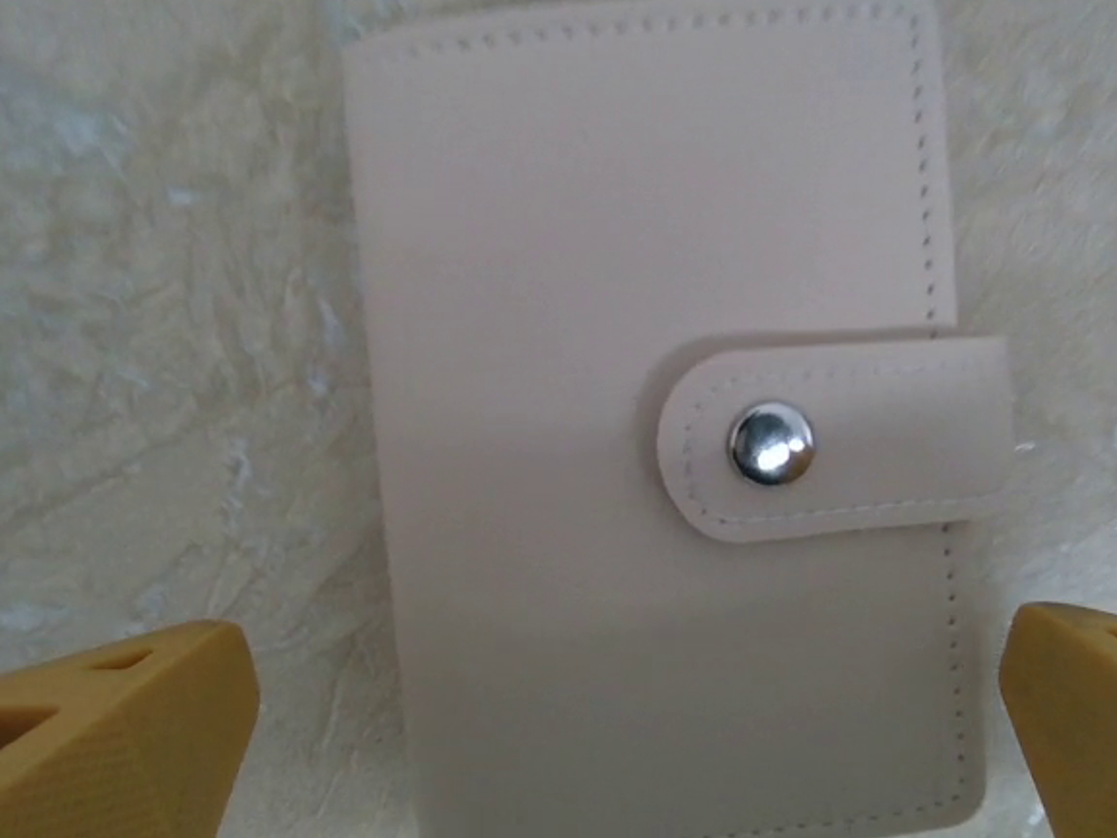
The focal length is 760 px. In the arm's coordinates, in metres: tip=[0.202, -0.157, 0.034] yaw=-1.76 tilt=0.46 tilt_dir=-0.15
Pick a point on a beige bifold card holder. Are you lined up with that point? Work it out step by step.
Beige bifold card holder: at (691, 427)
Going straight down, the gripper lands at: (619, 645)
Error right in the image ≈ 0.008 m
Error up in the image ≈ 0.027 m
Image right, in the arm's axes = (cos(yaw), sin(yaw)) = (cos(-1.76), sin(-1.76)) = (-0.188, -0.982)
Image up, in the arm's axes = (-sin(yaw), cos(yaw)) = (0.982, -0.188)
Move = error right * image right + error up * image up = 0.008 * (-0.188, -0.982) + 0.027 * (0.982, -0.188) = (0.025, -0.013) m
Goal = tip + move = (0.202, -0.157) + (0.025, -0.013) = (0.227, -0.170) m
Distance to move = sqrt(0.025^2 + (-0.013)^2) = 0.028 m
Lined up (within 0.02 m)? 0.028 >= 0.02, so no
